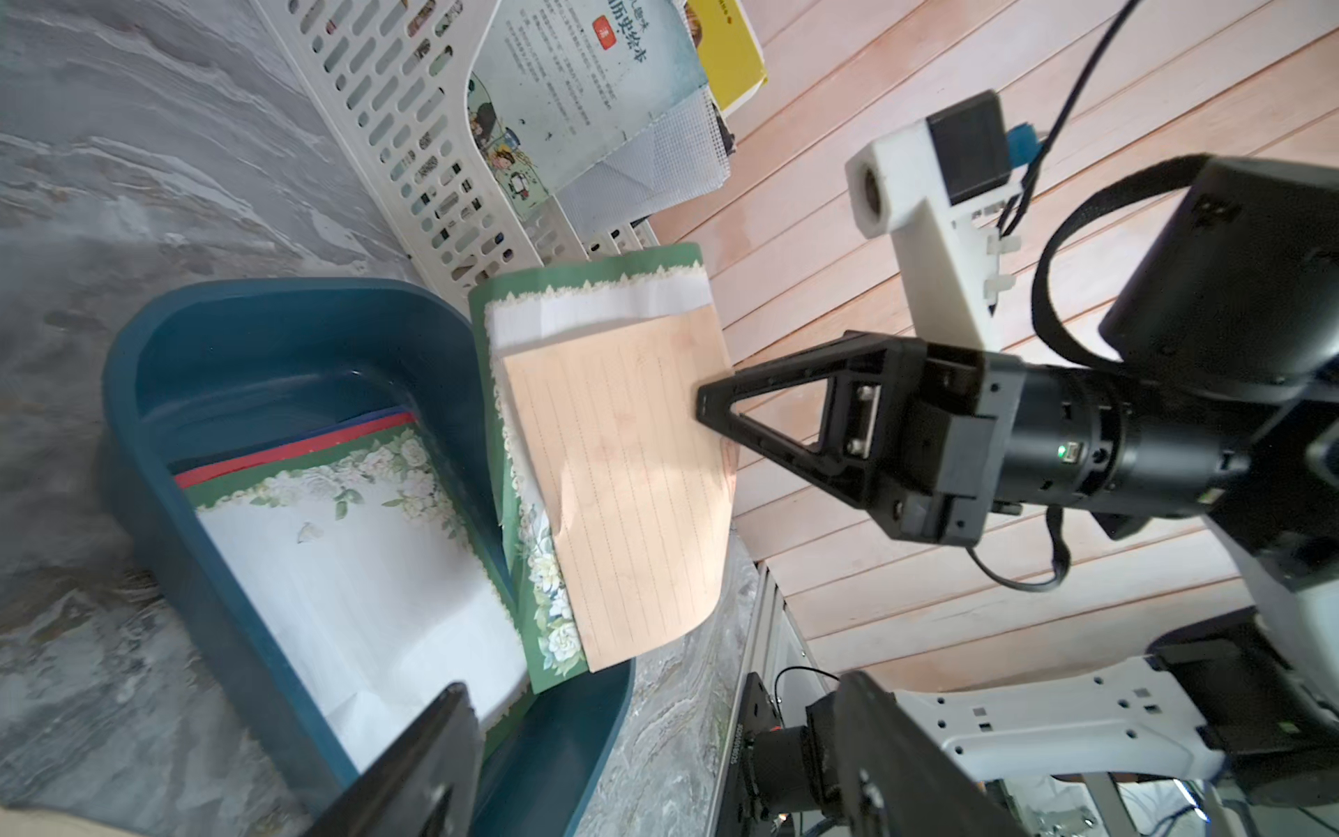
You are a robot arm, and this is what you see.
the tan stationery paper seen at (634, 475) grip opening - 8.1 cm
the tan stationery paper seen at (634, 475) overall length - 12.9 cm
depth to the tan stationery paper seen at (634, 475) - 19.6 cm
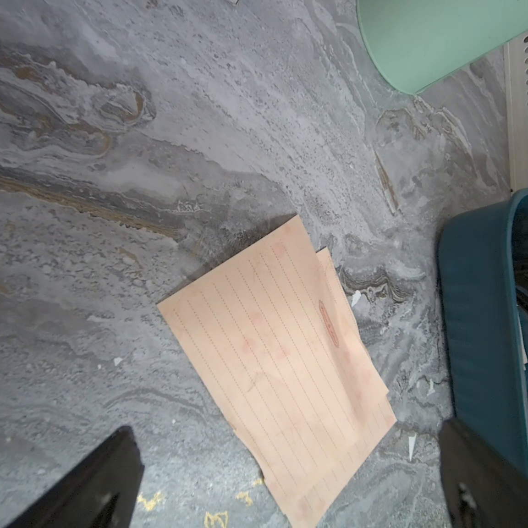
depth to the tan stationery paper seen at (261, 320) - 18.7 cm
